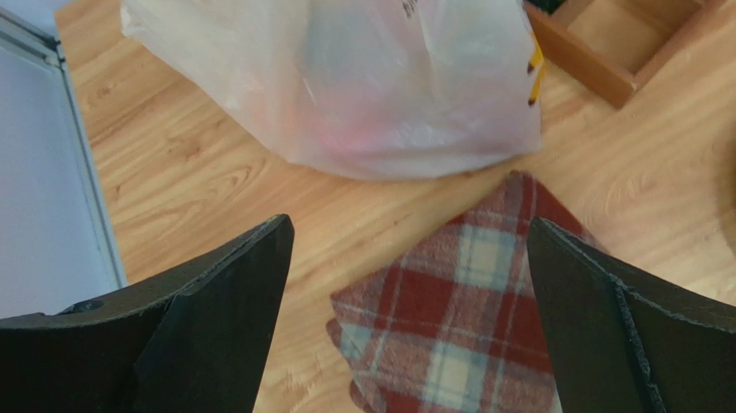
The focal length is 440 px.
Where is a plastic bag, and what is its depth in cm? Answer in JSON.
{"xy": [349, 49], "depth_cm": 30.5}
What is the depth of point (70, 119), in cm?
54.5
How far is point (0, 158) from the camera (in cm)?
44.6
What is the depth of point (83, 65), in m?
0.51
